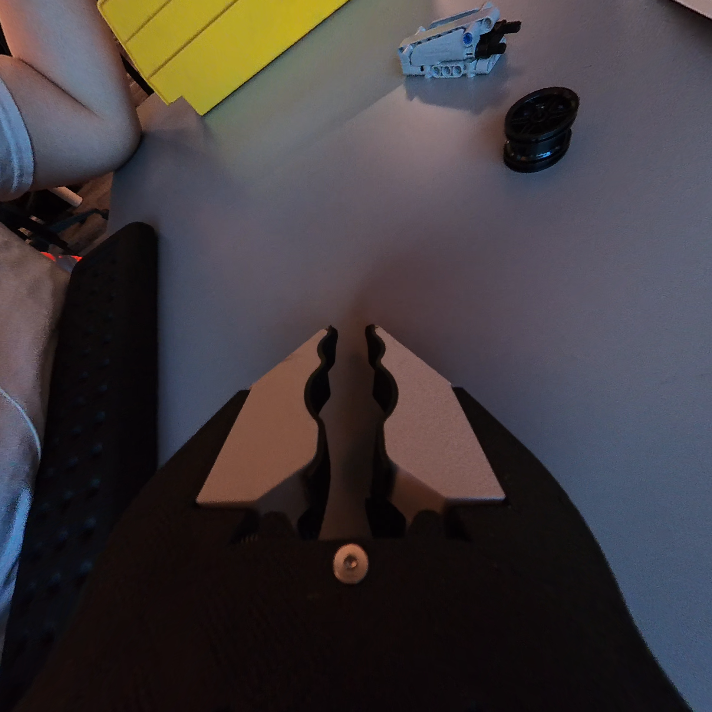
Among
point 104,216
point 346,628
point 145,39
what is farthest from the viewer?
point 104,216

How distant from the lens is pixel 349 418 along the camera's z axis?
15.1cm

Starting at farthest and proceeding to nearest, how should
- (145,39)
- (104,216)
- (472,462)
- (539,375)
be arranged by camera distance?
(104,216), (145,39), (539,375), (472,462)

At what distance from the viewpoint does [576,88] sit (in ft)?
0.529

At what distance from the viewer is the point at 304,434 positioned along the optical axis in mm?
79

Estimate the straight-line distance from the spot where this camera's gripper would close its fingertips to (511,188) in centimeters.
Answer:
11.3

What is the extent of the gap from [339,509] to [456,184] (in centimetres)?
18.5

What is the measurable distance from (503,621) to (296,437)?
54mm

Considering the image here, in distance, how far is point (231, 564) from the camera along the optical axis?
0.165 ft

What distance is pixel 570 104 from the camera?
0.139 m

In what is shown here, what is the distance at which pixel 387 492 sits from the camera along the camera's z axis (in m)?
0.078

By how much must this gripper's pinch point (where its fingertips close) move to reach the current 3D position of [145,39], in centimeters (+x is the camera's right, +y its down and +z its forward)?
(-18.8, -27.3, 11.7)

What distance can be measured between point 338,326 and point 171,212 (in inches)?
9.67

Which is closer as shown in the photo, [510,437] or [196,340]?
[510,437]

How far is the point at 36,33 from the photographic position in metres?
0.285

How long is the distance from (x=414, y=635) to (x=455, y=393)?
6.2 cm

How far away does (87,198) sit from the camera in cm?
230.6

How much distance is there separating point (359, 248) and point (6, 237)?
1.103ft

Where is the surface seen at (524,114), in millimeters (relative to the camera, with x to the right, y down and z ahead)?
(85, -121, 150)

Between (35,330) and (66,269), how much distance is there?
5.94 inches

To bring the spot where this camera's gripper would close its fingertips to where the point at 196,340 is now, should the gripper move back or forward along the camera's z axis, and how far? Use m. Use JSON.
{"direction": "forward", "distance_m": 0.065}

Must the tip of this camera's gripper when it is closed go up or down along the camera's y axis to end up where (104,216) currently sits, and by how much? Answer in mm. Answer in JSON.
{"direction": "up", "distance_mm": 940}

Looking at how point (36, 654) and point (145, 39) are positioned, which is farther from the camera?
point (145, 39)

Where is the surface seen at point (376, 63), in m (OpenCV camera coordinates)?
(0.017, -0.237, 0.242)

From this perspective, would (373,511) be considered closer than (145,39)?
Yes

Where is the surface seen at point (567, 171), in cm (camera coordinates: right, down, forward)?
(10.5, -9.2, 14.8)

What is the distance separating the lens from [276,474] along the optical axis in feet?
0.227
